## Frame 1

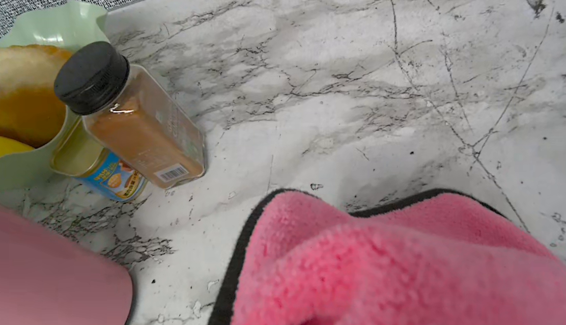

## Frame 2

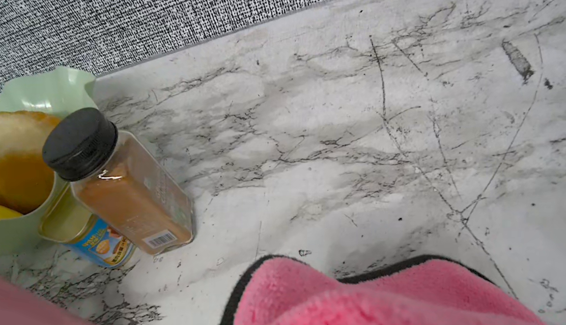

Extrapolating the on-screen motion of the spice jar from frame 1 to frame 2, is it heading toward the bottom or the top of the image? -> The bottom
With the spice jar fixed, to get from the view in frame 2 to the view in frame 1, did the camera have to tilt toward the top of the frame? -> No
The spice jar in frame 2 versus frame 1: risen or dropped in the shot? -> Dropped
